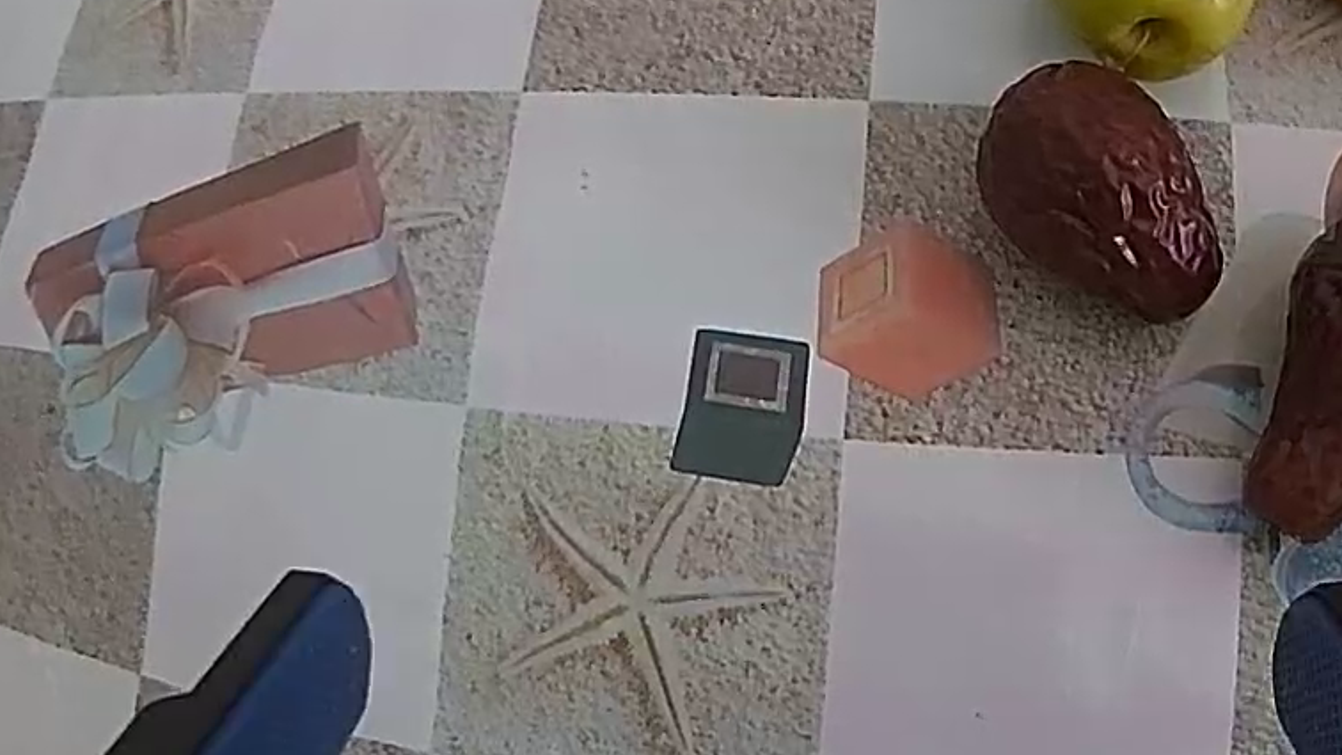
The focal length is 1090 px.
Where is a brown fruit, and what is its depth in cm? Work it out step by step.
Position in the image: (1083, 169)
Opposite edges: (1002, 97), (1212, 288)
Apparent size = √((1212 − 1002)² + (288 − 97)²) = 284 px
Physical size ≈ 4.5 cm
Depth = focal length × physical size ÷ apparent size = 1090 × 4.5 ÷ 284 = 17.3 cm
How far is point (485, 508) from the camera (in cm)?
18.3
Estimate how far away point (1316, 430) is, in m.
0.154
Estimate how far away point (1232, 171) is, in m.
0.191
